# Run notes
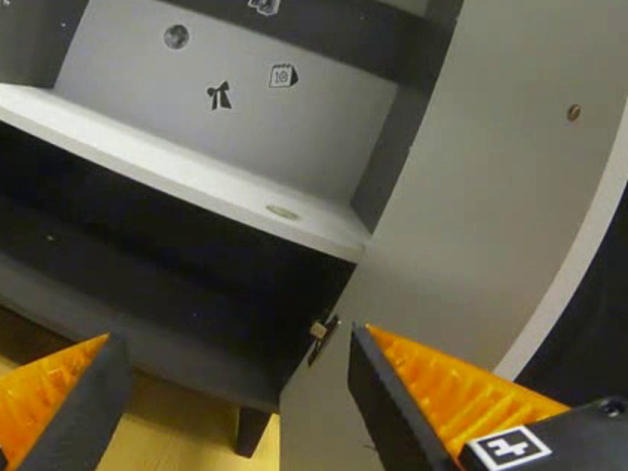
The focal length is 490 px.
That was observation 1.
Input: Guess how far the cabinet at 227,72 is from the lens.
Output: Somewhere near 61.4 centimetres.
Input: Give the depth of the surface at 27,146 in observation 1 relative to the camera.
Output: Somewhere near 60.0 centimetres.
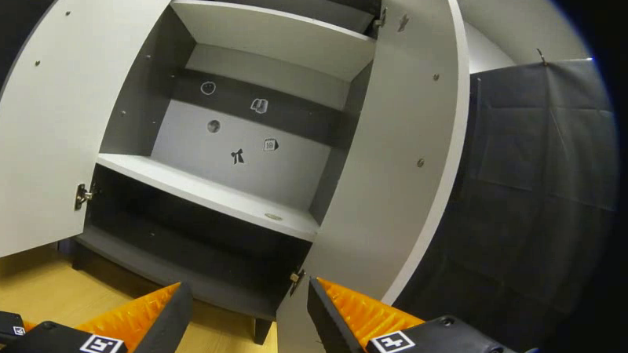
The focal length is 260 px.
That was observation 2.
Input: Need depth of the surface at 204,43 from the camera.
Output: Depth: 60.1 centimetres.
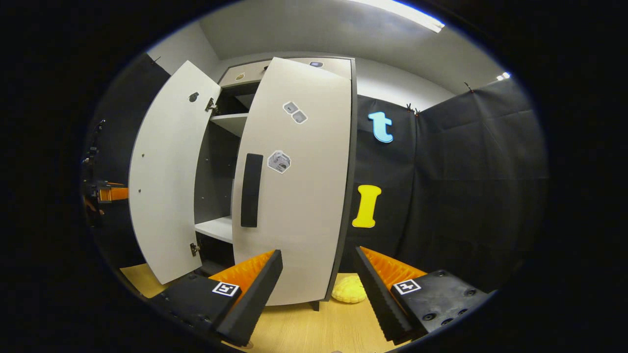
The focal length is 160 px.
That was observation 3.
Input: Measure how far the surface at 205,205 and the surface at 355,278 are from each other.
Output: approx 66.4 centimetres
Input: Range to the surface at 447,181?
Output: That's 68.3 centimetres.
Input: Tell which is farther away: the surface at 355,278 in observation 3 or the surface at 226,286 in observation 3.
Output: The surface at 355,278 in observation 3 lies farther out.
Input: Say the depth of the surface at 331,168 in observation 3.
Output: It's roughly 37.3 centimetres from the lens.
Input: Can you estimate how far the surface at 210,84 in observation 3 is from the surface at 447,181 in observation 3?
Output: About 126.9 centimetres apart.
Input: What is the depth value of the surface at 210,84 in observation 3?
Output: I'd estimate 37.1 centimetres.
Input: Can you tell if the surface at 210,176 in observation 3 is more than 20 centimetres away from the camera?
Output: Yes.
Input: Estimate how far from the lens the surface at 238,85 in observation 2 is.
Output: Somewhere near 63.6 centimetres.
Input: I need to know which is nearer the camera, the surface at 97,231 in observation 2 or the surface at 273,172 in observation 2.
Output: The surface at 97,231 in observation 2 is in front.
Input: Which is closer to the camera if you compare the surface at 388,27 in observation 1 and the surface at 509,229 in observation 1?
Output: Closer: the surface at 509,229 in observation 1
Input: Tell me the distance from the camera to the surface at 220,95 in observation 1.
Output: Maybe 62.4 centimetres.
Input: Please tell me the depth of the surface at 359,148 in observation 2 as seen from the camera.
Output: Estimated at 40.5 centimetres.
